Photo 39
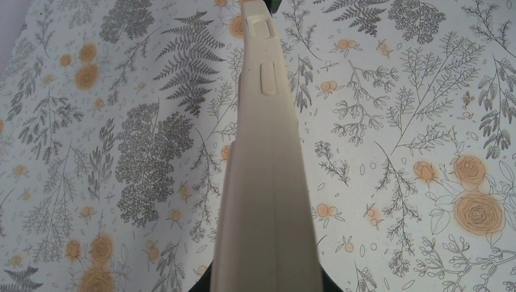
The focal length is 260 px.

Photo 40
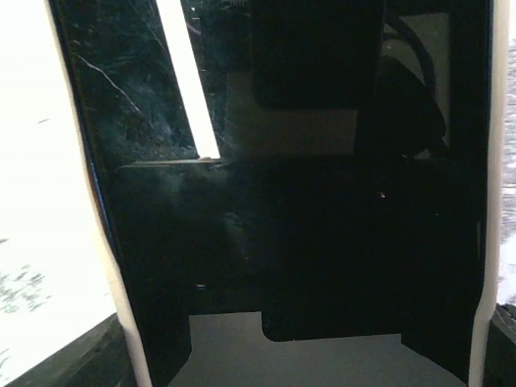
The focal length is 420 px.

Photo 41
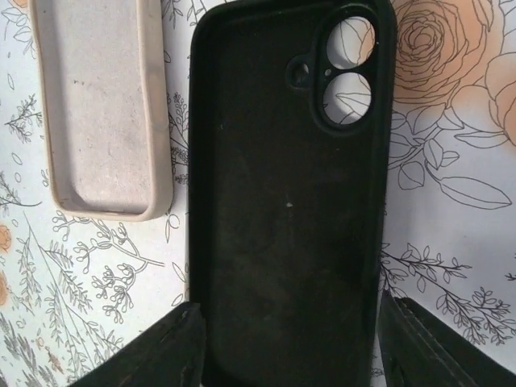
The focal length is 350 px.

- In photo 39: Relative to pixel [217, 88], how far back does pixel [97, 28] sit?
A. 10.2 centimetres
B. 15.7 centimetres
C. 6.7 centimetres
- C
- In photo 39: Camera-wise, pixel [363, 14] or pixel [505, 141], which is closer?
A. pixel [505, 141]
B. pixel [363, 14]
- A
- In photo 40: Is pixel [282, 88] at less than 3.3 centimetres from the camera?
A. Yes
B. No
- B
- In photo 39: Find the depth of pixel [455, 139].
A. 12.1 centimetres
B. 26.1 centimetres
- B
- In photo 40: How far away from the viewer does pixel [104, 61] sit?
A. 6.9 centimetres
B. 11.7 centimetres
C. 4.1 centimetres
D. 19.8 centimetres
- A
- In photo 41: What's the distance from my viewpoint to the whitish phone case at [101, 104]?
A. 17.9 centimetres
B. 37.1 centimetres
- A
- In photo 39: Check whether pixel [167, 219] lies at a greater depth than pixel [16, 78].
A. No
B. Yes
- A
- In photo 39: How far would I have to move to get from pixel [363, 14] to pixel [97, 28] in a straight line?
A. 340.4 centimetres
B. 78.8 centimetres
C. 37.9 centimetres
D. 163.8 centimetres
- C
